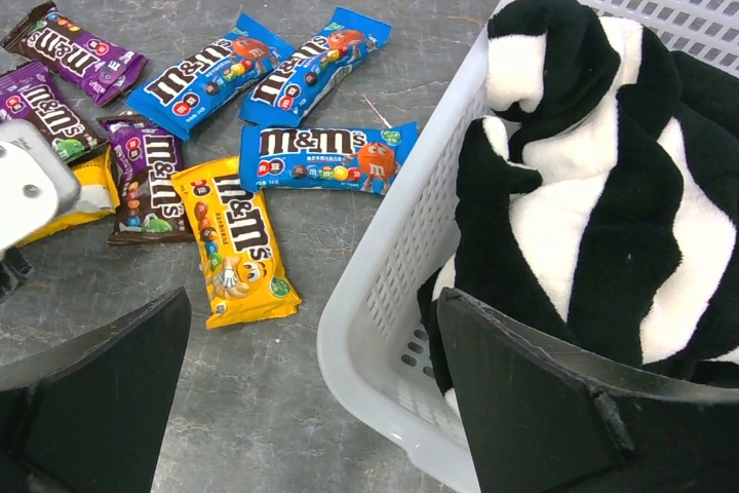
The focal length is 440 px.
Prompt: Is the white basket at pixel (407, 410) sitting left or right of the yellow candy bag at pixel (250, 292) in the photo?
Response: Right.

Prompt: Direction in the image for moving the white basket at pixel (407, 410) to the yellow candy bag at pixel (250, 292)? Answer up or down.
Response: Up.

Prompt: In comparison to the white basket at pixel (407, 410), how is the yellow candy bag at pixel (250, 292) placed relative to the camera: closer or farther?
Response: Farther.

